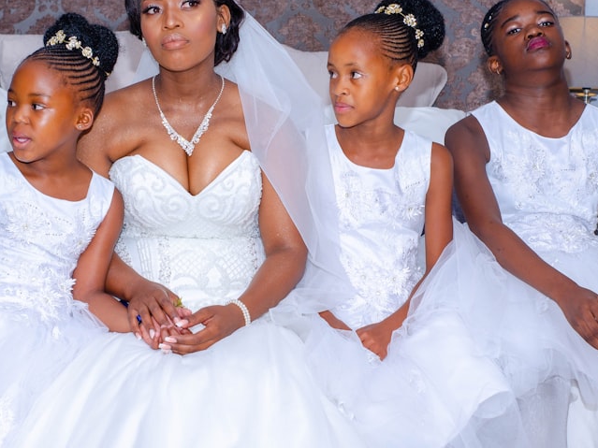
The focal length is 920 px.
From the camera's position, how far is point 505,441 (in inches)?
74.6

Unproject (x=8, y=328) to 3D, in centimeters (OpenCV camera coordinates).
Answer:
(-59, 21, 187)

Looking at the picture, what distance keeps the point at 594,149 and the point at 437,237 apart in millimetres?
588

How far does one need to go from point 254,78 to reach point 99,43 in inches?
15.9

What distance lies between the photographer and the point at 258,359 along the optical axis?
1.79 metres

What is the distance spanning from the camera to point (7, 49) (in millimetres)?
3346

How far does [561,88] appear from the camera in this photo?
256 cm

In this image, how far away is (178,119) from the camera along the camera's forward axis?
227cm

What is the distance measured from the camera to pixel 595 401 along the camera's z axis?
6.56ft

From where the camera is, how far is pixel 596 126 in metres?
2.56

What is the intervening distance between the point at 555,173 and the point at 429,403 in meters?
0.93

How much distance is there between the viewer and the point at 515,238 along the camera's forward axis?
2257mm

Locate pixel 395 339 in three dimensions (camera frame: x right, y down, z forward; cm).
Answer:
(21, 25, 203)

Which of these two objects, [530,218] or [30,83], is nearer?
[30,83]

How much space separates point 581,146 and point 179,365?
1348 millimetres

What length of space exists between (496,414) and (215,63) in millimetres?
1153

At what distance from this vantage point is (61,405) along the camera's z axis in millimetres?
1690

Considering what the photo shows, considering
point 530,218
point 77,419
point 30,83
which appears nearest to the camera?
point 77,419

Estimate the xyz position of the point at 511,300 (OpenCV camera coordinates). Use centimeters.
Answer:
(48, 17, 211)

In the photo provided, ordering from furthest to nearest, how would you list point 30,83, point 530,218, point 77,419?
1. point 530,218
2. point 30,83
3. point 77,419

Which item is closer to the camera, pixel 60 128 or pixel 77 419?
pixel 77 419

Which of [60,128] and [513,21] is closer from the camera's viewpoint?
[60,128]

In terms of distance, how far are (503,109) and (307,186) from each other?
69 centimetres
